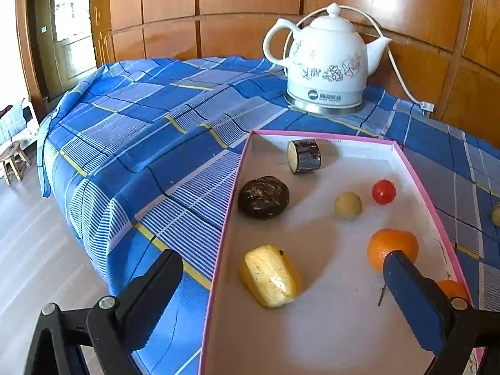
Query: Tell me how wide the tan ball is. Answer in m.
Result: 0.027m
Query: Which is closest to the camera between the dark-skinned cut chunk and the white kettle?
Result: the dark-skinned cut chunk
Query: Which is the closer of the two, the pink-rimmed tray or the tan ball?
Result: the pink-rimmed tray
